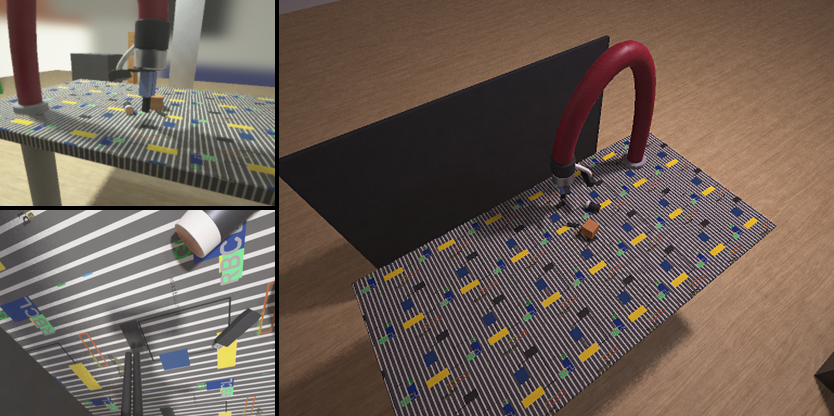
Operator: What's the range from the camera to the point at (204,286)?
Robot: 10.6 cm
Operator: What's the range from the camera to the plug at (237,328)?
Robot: 12.0 cm
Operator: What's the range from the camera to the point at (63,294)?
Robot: 11.0 cm
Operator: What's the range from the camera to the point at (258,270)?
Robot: 10.0 cm
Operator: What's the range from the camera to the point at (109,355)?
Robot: 14.7 cm
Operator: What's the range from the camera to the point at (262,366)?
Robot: 15.4 cm
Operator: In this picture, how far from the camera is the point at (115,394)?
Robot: 18.8 cm
